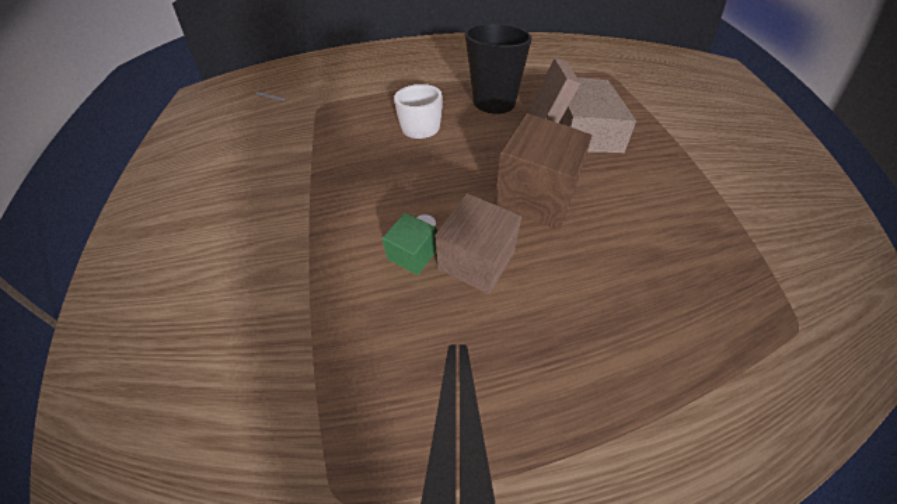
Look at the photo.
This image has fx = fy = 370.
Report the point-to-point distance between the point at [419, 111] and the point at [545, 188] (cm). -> 15.1 centimetres
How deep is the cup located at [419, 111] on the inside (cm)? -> 3.2 centimetres
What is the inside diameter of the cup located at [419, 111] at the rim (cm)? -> 4.2 centimetres
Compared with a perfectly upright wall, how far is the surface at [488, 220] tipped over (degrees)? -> 90 deg
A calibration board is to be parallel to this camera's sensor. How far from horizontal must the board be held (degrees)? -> 35 deg
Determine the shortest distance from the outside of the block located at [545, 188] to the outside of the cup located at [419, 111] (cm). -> 9.3 centimetres
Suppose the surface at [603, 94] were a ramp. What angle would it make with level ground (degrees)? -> 0 deg
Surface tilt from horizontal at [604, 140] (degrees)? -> 90 deg
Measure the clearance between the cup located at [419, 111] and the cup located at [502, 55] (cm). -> 4.3 centimetres
